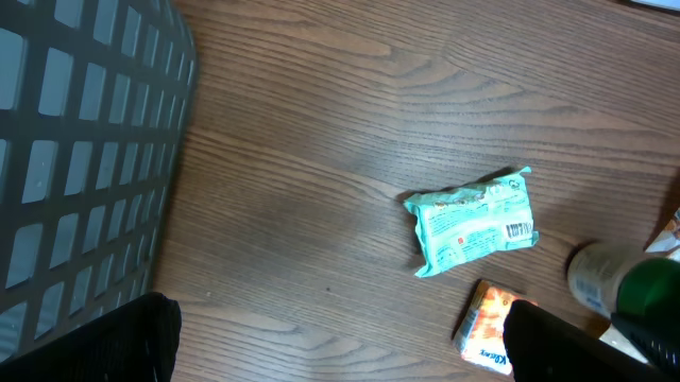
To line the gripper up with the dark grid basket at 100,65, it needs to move 11.2 cm left.
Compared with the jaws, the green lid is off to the right.
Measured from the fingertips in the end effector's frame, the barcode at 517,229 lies 16.3 cm right, 9.9 cm down and 19.9 cm forward.
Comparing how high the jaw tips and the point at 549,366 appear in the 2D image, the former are higher.
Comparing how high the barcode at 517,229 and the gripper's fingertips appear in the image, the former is higher.
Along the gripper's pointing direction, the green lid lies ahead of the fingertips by 12.4 cm.
